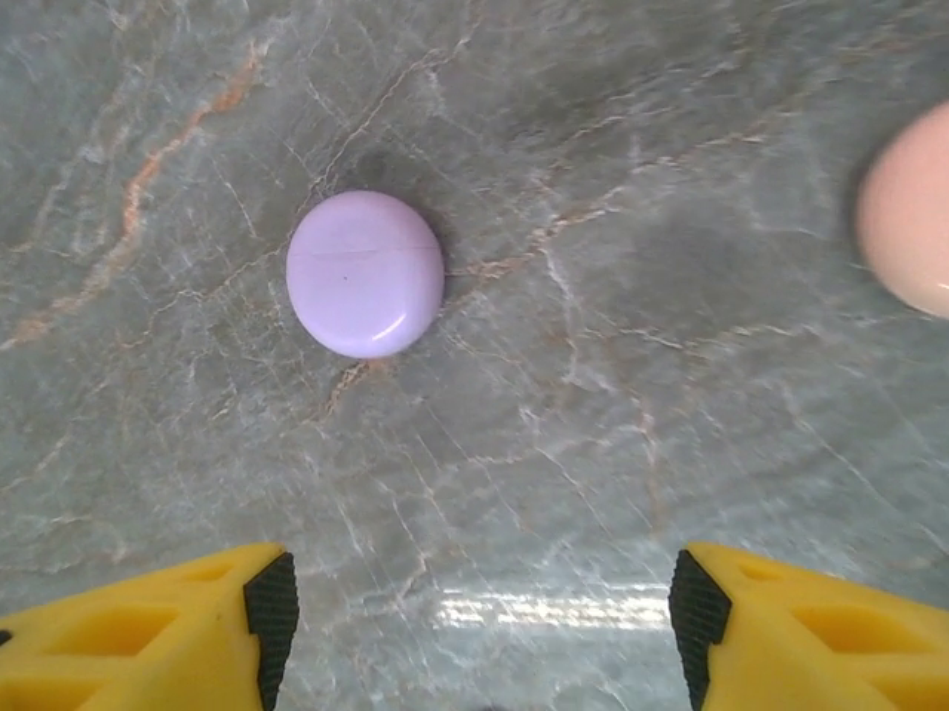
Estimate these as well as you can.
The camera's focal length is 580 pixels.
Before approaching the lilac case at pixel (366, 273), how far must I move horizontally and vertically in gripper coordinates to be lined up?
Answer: To center the lilac case at pixel (366, 273) on the tool axis, the gripper moves 1.3 inches to the left and 0.8 inches up.
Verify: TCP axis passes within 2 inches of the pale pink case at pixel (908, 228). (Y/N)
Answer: N
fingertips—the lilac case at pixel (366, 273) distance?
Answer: approx 3.8 inches
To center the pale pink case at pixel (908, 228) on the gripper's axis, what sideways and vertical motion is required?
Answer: Shift 3.6 inches to the right and 1.7 inches up.
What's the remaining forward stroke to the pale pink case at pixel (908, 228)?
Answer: 2.1 inches along the approach axis.
